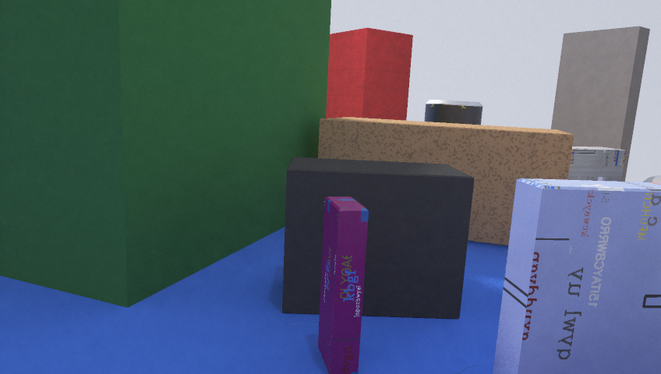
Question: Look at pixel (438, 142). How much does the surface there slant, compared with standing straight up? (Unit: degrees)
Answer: 0 deg

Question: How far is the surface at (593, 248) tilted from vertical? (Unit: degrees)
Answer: 0 deg

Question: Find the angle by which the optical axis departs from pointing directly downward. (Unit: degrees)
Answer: 80 deg

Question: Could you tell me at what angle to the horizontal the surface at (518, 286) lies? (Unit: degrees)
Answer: 90 deg

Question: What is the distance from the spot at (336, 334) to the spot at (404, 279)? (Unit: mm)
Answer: 70 millimeters

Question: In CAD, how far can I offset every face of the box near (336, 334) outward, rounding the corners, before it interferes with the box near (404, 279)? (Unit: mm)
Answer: 32 millimeters

